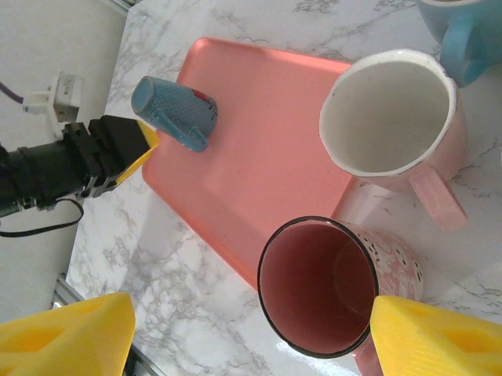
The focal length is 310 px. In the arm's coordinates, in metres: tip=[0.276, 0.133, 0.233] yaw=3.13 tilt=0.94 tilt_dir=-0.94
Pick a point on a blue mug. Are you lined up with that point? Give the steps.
Blue mug: pixel (178, 110)
Spot straight below the gripper: (413, 289)
Gap right in the picture ≈ -0.257 m
Gap up in the picture ≈ 0.229 m
Picture right, in the arm's axes = (cos(yaw), sin(yaw)) = (cos(3.13), sin(3.13)) = (-1.000, 0.012)
Picture up, in the arm's axes = (-sin(yaw), cos(yaw)) = (-0.012, -1.000)
Move = gap right × picture right + gap up × picture up = -0.257 × (-1.000, 0.012) + 0.229 × (-0.012, -1.000) = (0.254, -0.232) m
Target = tip + move = (0.276, 0.133) + (0.254, -0.232) = (0.530, -0.099) m
Distance to move = √(0.254² + (-0.232)²) = 0.344 m
Lined up (within 0.02 m)? 0.344 ≥ 0.02, so no
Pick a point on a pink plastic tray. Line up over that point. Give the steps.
Pink plastic tray: pixel (265, 172)
Spot straight below the gripper: (413, 289)
Gap right in the picture ≈ -0.159 m
Gap up in the picture ≈ 0.135 m
Picture right, in the arm's axes = (cos(yaw), sin(yaw)) = (cos(3.13), sin(3.13)) = (-1.000, 0.012)
Picture up, in the arm's axes = (-sin(yaw), cos(yaw)) = (-0.012, -1.000)
Move = gap right × picture right + gap up × picture up = -0.159 × (-1.000, 0.012) + 0.135 × (-0.012, -1.000) = (0.157, -0.137) m
Target = tip + move = (0.276, 0.133) + (0.157, -0.137) = (0.433, -0.004) m
Distance to move = √(0.157² + (-0.137)²) = 0.208 m
Already lined up (within 0.02 m)? 0.208 ≥ 0.02, so no
